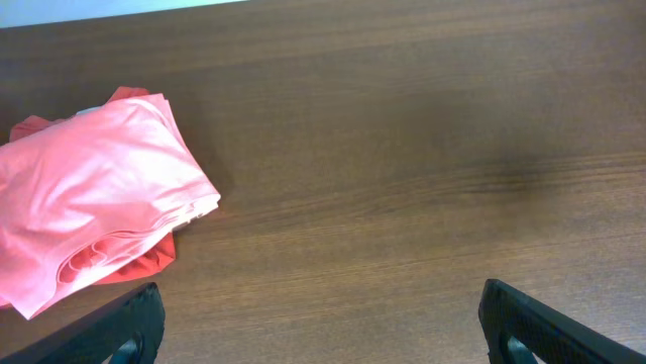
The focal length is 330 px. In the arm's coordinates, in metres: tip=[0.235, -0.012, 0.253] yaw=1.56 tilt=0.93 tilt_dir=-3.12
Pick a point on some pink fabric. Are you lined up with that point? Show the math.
Pink fabric: at (104, 182)
Where the gripper would land, going straight down: (329, 335)
Error right in the image ≈ -0.226 m
Error up in the image ≈ 0.135 m
Image right, in the arm's axes = (cos(yaw), sin(yaw)) = (cos(1.56), sin(1.56)) = (0.011, 1.000)
Image up, in the arm's axes = (-sin(yaw), cos(yaw)) = (-1.000, 0.011)
Move = error right × image right + error up × image up = -0.226 × (0.011, 1.000) + 0.135 × (-1.000, 0.011) = (-0.137, -0.225) m
Target = tip + move = (0.235, -0.012) + (-0.137, -0.225) = (0.098, -0.237) m
Distance to move = √((-0.137)² + (-0.225)²) = 0.263 m
Lined up (within 0.02 m)? 0.263 ≥ 0.02, so no
